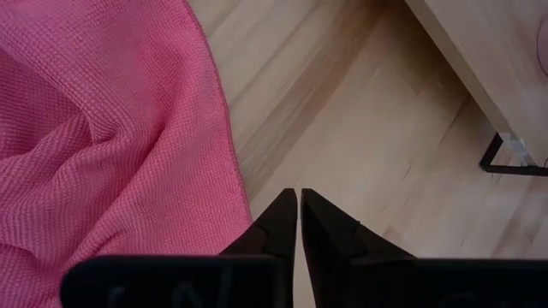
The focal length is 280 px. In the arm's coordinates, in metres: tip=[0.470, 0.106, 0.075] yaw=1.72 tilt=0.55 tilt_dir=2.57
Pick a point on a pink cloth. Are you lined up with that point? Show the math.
Pink cloth: at (121, 180)
Going straight down, the gripper lands at: (247, 191)
Error right in the image ≈ -0.074 m
Error up in the image ≈ 0.008 m
Image right, in the arm's axes = (cos(yaw), sin(yaw)) = (cos(1.72), sin(1.72)) = (-0.149, 0.989)
Image up, in the arm's axes = (-sin(yaw), cos(yaw)) = (-0.989, -0.149)
Move = error right * image right + error up * image up = -0.074 * (-0.149, 0.989) + 0.008 * (-0.989, -0.149) = (0.003, -0.074) m
Goal = tip + move = (0.470, 0.106) + (0.003, -0.074) = (0.473, 0.032) m
Distance to move = sqrt(0.003^2 + (-0.074)^2) = 0.074 m
Lined up (within 0.02 m)? 0.074 >= 0.02, so no
